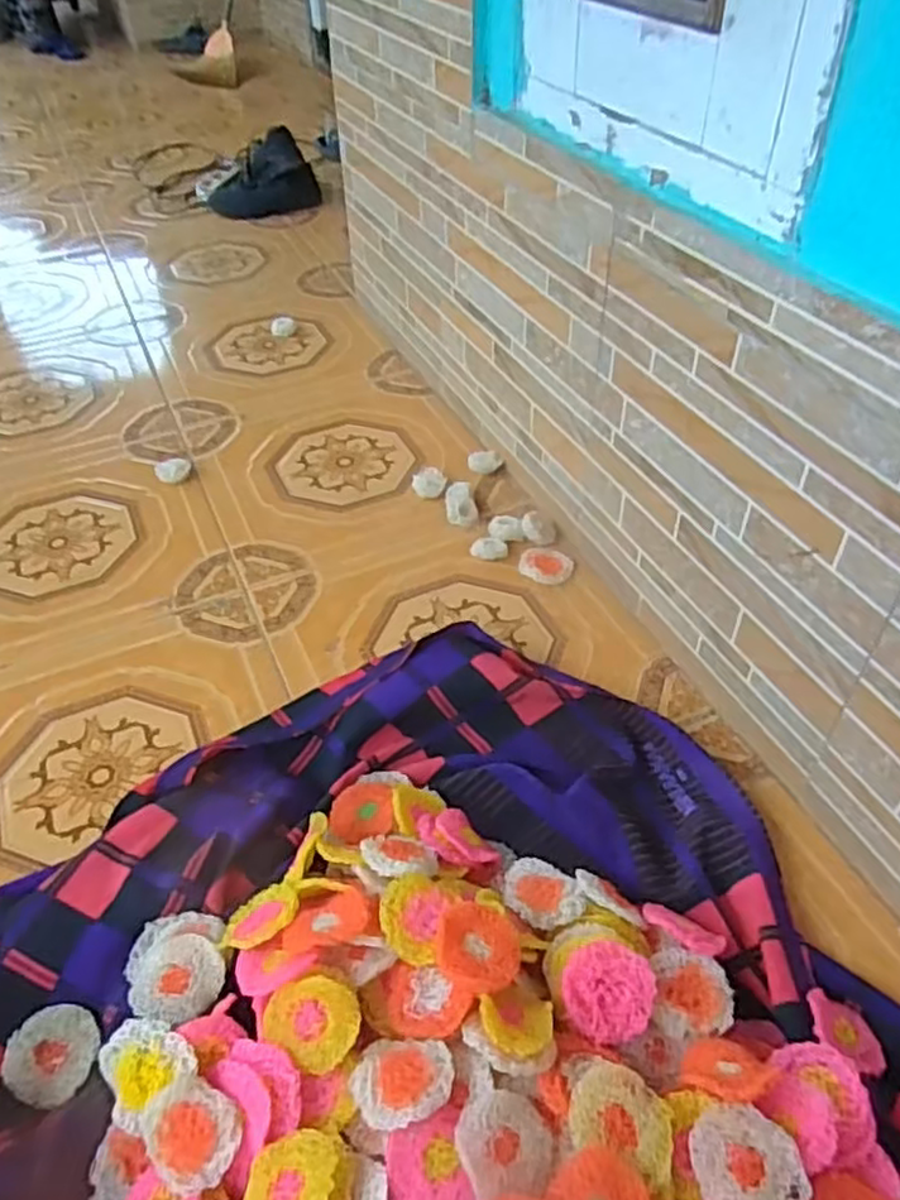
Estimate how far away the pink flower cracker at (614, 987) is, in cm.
59.6
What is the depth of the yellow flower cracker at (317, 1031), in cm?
57.2
